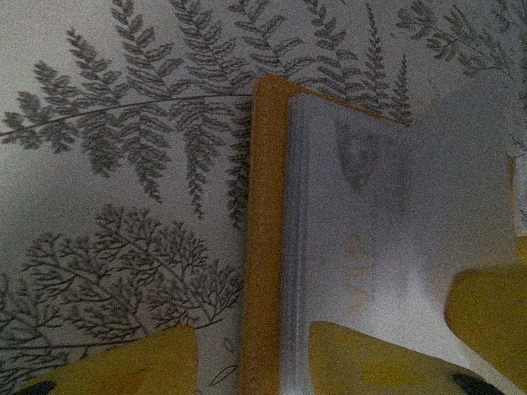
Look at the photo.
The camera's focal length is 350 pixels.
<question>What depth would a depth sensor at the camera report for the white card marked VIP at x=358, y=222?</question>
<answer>The depth is 4.6 in.</answer>
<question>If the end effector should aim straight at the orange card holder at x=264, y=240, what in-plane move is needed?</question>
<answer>0.2 in right and 0.8 in up in the tool frame.</answer>
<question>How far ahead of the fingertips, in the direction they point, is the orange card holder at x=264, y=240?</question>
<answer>Roughly 0.7 in.</answer>
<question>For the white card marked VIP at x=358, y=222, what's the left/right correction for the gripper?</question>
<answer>1.4 in right or so.</answer>
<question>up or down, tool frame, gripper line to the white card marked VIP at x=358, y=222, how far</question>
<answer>Approximately 0.7 in up.</answer>
